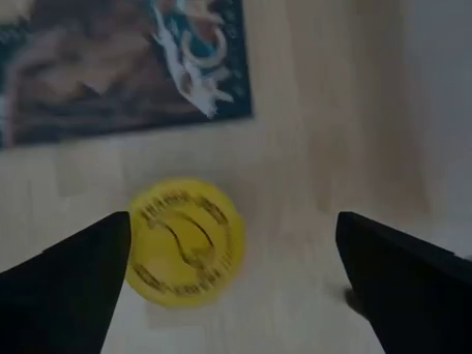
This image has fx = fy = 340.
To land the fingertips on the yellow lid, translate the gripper 0.6 inches to the left, 0.4 inches down and 0.4 inches forward.
